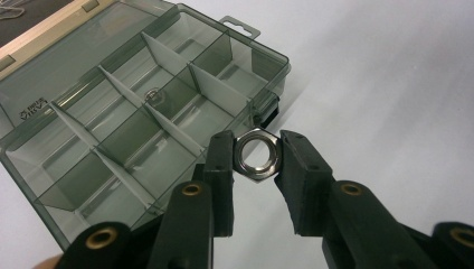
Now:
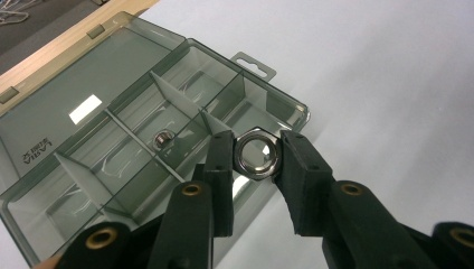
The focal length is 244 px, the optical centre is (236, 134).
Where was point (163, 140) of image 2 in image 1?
[155, 97]
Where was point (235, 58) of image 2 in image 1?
[222, 21]
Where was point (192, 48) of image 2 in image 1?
[182, 14]
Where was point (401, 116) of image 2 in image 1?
[379, 74]
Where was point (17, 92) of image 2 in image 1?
[13, 61]
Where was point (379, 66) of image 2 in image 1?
[360, 32]
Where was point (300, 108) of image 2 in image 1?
[281, 60]
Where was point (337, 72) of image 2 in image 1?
[319, 37]
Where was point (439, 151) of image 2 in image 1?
[413, 104]
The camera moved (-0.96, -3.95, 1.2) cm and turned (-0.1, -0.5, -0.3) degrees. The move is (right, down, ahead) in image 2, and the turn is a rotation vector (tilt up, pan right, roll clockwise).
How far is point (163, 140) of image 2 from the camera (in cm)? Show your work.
Same point in image 1: (155, 97)
Lens distortion: small
Without the rotation = (155, 97) rotated by (0.1, 0.5, 0.3) degrees = (158, 96)
Parallax in y = 96 - 140 = -44 px
Pixels from centre = 96 - 134 = -38 px
Depth = (focal length · move down - pixels from centre · move ahead) / parallax = (244 · (-3.95) - (-38) · 1.2) / (-44) = (-963.8 - (-45.6)) / (-44) = -918.2 / (-44) = 20.9 cm
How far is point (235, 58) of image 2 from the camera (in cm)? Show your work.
Same point in image 1: (222, 21)
Lens distortion: small
Without the rotation = (222, 21) rotated by (0.1, 0.5, 0.3) degrees = (225, 20)
Parallax in y = 20 - 58 = -38 px
Pixels from centre = 20 - 134 = -114 px
Depth = (focal length · move down - pixels from centre · move ahead) / parallax = (244 · (-3.95) - (-114) · 1.2) / (-38) = (-963.8 - (-136.8)) / (-38) = -827 / (-38) = 21.8 cm
